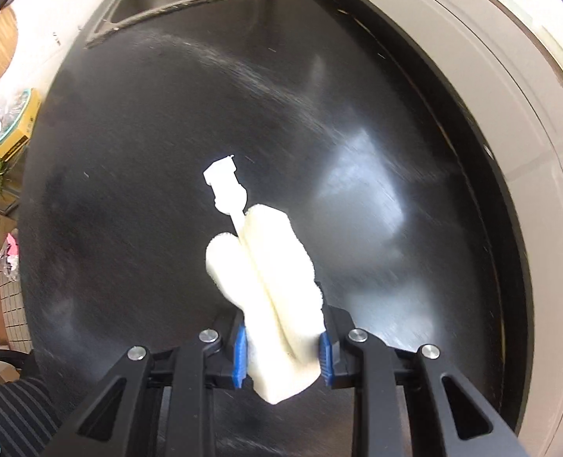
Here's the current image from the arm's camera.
In the real scene, the surface at (x=109, y=131) and the surface at (x=341, y=296) are separated by 27cm, point to point.
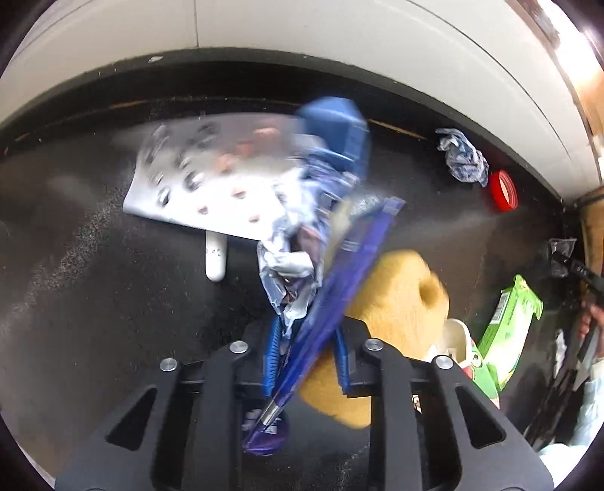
In the real scene, the surface at (x=118, y=193) and the surface at (x=241, y=325) are separated by 13cm, point to point.
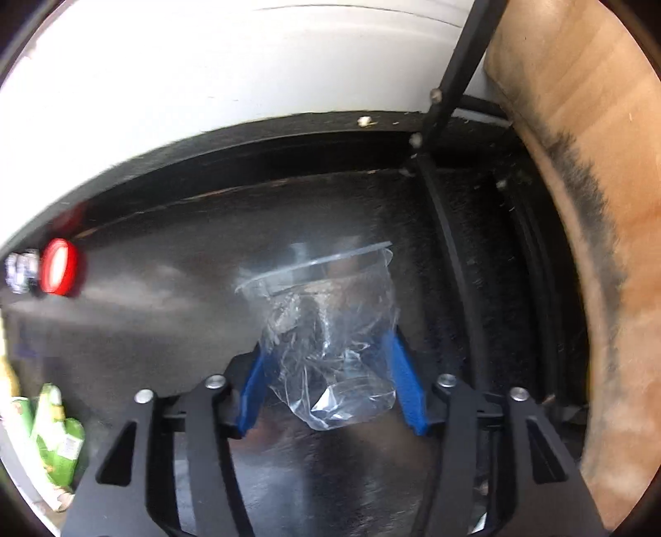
In the real scene, the surface at (x=203, y=324) and the surface at (x=344, y=196) are separated by 14cm, point to point.
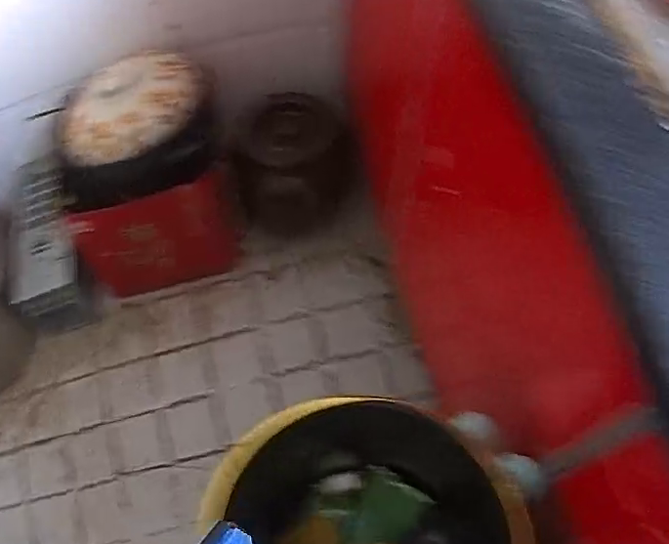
In the real scene, the surface at (x=195, y=41) and the surface at (x=431, y=72) are separated by 58cm, point to point.
